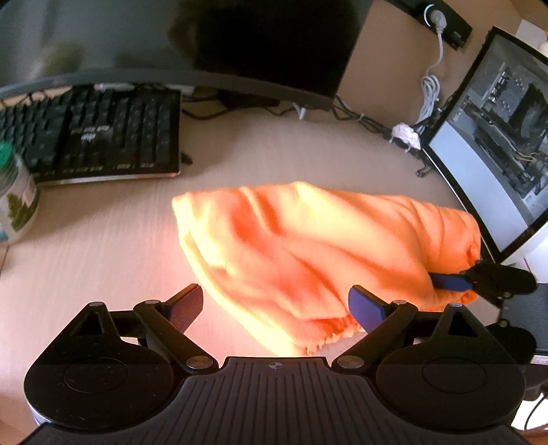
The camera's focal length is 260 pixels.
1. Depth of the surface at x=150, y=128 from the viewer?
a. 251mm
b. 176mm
a
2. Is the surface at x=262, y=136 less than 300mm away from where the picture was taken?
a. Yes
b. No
b
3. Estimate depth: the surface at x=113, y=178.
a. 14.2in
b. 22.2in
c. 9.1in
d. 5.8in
c
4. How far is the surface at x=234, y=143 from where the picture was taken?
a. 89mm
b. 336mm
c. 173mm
b
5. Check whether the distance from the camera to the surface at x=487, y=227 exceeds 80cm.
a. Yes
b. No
b
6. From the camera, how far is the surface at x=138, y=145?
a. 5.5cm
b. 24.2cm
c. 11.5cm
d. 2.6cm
b
